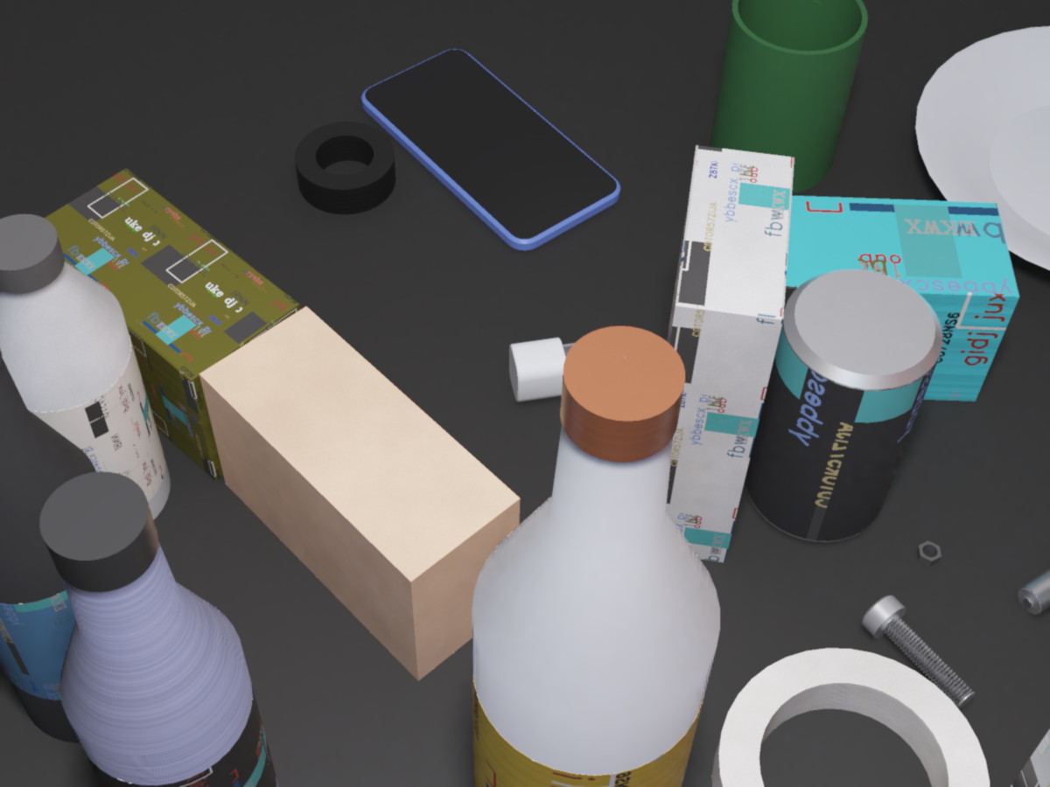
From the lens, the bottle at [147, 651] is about four hundred fifty-one millimetres away.
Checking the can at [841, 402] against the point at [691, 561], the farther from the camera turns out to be the can at [841, 402].
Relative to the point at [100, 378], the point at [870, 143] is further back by two hundred fifty-nine millimetres.
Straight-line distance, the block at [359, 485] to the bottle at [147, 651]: one hundred sixty-six millimetres.
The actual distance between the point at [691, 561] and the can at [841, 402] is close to one hundred ninety-seven millimetres.
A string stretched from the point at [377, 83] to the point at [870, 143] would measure two hundred ninety-two millimetres.
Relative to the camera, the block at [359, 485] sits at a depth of six hundred four millimetres.
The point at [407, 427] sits six hundred twenty-three millimetres from the camera.
